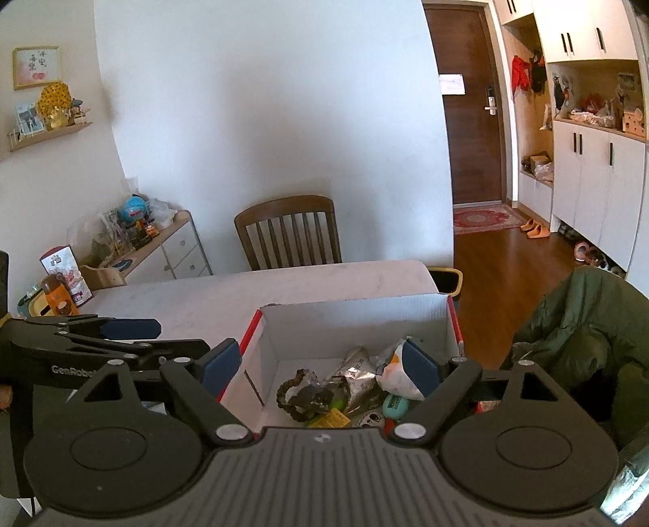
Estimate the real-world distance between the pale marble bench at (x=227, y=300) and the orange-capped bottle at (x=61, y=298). 0.55 metres
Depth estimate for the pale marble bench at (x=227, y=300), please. 0.71 metres
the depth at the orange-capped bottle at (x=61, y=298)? 0.65 metres
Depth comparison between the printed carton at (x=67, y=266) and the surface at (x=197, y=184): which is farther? the surface at (x=197, y=184)
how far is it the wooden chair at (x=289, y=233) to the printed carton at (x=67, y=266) 0.97 metres
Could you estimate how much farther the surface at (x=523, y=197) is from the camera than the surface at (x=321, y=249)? 1.08 metres
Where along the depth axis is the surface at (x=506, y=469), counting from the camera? 0.04 metres
